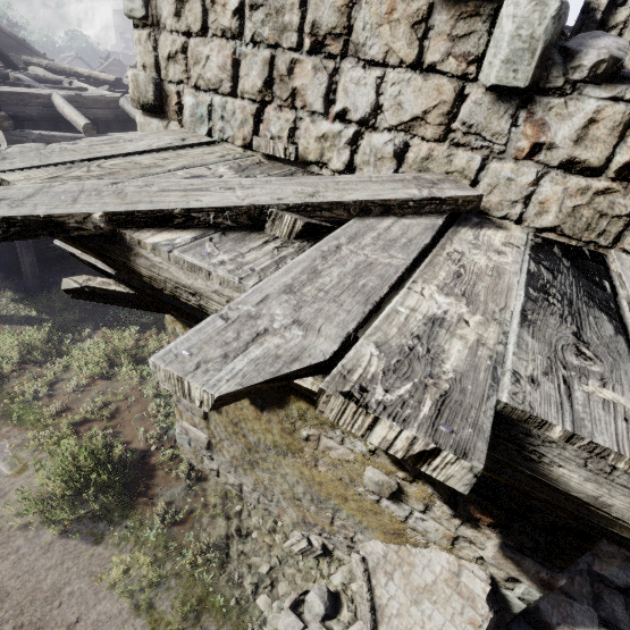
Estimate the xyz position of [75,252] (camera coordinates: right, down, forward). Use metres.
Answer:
(-2.51, -0.65, 3.74)

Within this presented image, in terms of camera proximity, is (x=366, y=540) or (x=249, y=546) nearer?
(x=366, y=540)

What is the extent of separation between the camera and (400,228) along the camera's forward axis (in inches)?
85.0

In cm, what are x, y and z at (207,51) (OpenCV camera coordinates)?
(-99, -242, 332)

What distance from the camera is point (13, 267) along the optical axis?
515 inches

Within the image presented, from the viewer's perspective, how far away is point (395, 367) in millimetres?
1214

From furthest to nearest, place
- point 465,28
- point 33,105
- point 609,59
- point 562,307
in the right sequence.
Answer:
1. point 33,105
2. point 465,28
3. point 609,59
4. point 562,307

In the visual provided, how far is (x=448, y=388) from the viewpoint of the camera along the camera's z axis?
1.16 m

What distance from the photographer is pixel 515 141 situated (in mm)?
2530

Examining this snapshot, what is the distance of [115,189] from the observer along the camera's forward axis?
198cm

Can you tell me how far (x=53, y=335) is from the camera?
10.8 metres

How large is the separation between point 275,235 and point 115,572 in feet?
21.3

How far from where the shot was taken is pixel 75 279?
401 centimetres

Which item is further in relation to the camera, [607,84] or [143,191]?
[607,84]

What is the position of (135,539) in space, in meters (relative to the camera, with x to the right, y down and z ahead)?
(-3.10, 3.88, 6.16)

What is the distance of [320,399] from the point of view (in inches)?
43.0

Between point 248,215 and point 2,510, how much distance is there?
7.56 m

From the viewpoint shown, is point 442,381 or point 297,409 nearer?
point 442,381

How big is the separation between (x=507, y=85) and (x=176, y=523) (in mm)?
7661

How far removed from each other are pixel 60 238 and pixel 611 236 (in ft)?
11.7

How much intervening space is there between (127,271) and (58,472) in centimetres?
671

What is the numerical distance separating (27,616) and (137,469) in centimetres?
256

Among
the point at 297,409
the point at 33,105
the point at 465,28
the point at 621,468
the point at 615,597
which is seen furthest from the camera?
the point at 33,105
